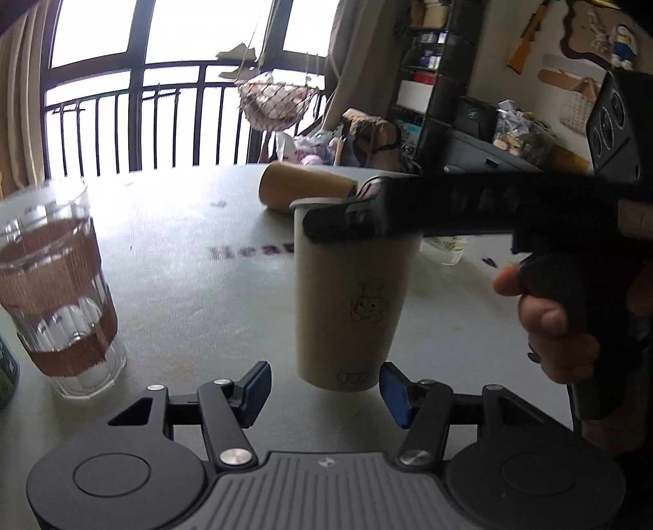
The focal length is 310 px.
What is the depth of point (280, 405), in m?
0.19
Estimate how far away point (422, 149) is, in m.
1.52
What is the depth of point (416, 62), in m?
1.39
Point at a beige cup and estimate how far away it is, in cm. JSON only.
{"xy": [352, 285], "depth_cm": 13.7}
